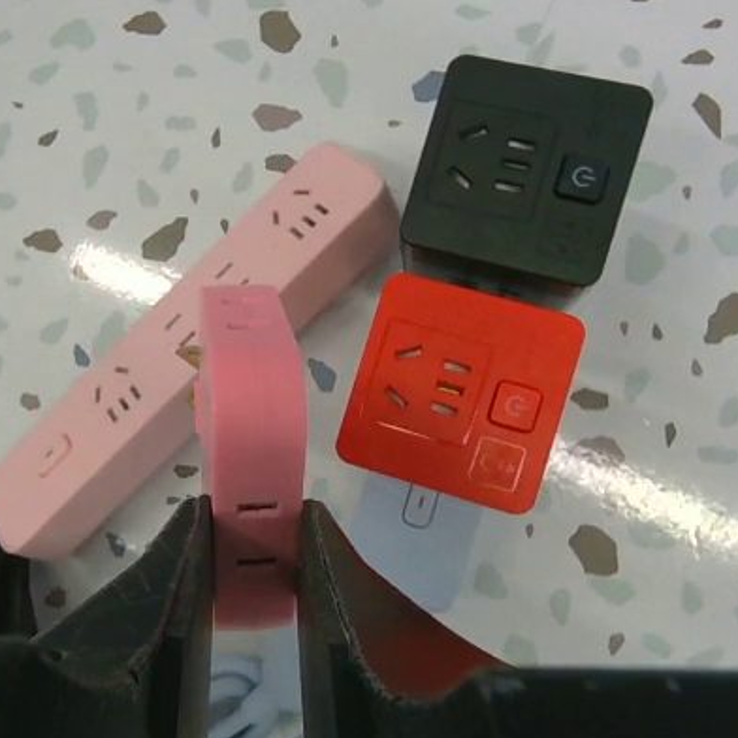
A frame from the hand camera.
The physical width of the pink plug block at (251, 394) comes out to 1.7 centimetres.
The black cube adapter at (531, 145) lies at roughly 21.3 centimetres from the camera.
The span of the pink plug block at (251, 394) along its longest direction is 6.7 centimetres.
